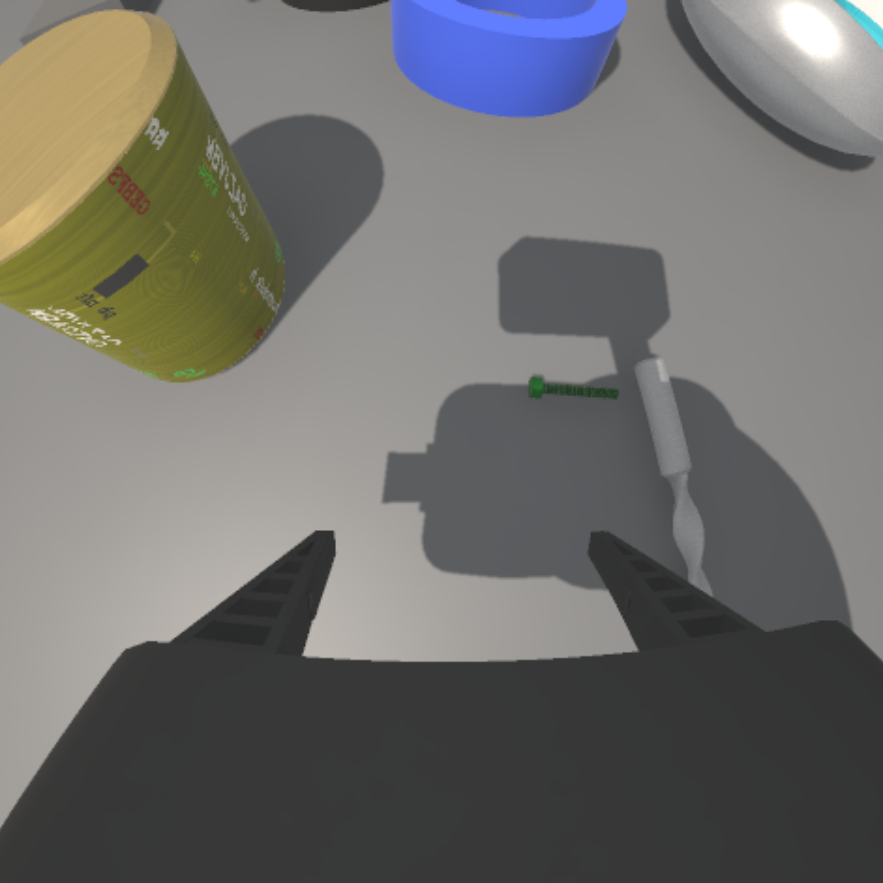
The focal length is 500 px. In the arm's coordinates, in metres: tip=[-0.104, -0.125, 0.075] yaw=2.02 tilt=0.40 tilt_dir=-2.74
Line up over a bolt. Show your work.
Bolt: at (568, 390)
Going straight down, the gripper lands at: (450, 530)
Gap right in the picture: about 0.040 m
Gap up in the picture: about 0.047 m
Picture right, in the arm's axes = (cos(yaw), sin(yaw)) = (cos(2.02), sin(2.02)) = (-0.434, 0.901)
Picture up, in the arm's axes = (-sin(yaw), cos(yaw)) = (-0.901, -0.434)
Move = gap right * picture right + gap up * picture up = 0.040 * (-0.434, 0.901) + 0.047 * (-0.901, -0.434) = (-0.060, 0.016) m
New position = tip + move = (-0.104, -0.125) + (-0.060, 0.016) = (-0.164, -0.109) m
Length of the move = sqrt((-0.060)^2 + 0.016^2) = 0.062 m
Lined up before moving (within 0.02 m)? 0.062 >= 0.02, so no
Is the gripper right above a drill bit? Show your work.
Drill bit: at (673, 463)
Going straight down, the gripper lands at: (450, 530)
Gap right in the picture: about 0.078 m
Gap up in the picture: about 0.022 m
Picture right, in the arm's axes = (cos(yaw), sin(yaw)) = (cos(2.02), sin(2.02)) = (-0.434, 0.901)
Picture up, in the arm's axes = (-sin(yaw), cos(yaw)) = (-0.901, -0.434)
Move = gap right * picture right + gap up * picture up = 0.078 * (-0.434, 0.901) + 0.022 * (-0.901, -0.434) = (-0.054, 0.061) m
New position = tip + move = (-0.104, -0.125) + (-0.054, 0.061) = (-0.158, -0.064) m
Length of the move = sqrt((-0.054)^2 + 0.061^2) = 0.081 m
Lined up (within 0.02 m)? 0.081 >= 0.02, so no
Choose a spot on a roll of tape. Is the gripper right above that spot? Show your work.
Roll of tape: at (505, 51)
Going straight down, the gripper lands at: (450, 530)
Gap right in the picture: about 0.019 m
Gap up in the picture: about 0.174 m
Picture right, in the arm's axes = (cos(yaw), sin(yaw)) = (cos(2.02), sin(2.02)) = (-0.434, 0.901)
Picture up, in the arm's axes = (-sin(yaw), cos(yaw)) = (-0.901, -0.434)
Move = gap right * picture right + gap up * picture up = 0.019 * (-0.434, 0.901) + 0.174 * (-0.901, -0.434) = (-0.165, -0.058) m
New position = tip + move = (-0.104, -0.125) + (-0.165, -0.058) = (-0.269, -0.183) m
Length of the move = sqrt((-0.165)^2 + (-0.058)^2) = 0.175 m
Lined up (within 0.02 m)? 0.175 >= 0.02, so no
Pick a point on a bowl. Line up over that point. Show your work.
Bowl: at (814, 68)
Going straight down, the gripper lands at: (450, 530)
Gap right in the picture: about 0.249 m
Gap up in the picture: about 0.286 m
Picture right, in the arm's axes = (cos(yaw), sin(yaw)) = (cos(2.02), sin(2.02)) = (-0.434, 0.901)
Picture up, in the arm's axes = (-sin(yaw), cos(yaw)) = (-0.901, -0.434)
Move = gap right * picture right + gap up * picture up = 0.249 * (-0.434, 0.901) + 0.286 * (-0.901, -0.434) = (-0.366, 0.100) m
New position = tip + move = (-0.104, -0.125) + (-0.366, 0.100) = (-0.470, -0.025) m
Length of the move = sqrt((-0.366)^2 + 0.100^2) = 0.379 m
Lined up before moving (within 0.02 m)? 0.379 >= 0.02, so no
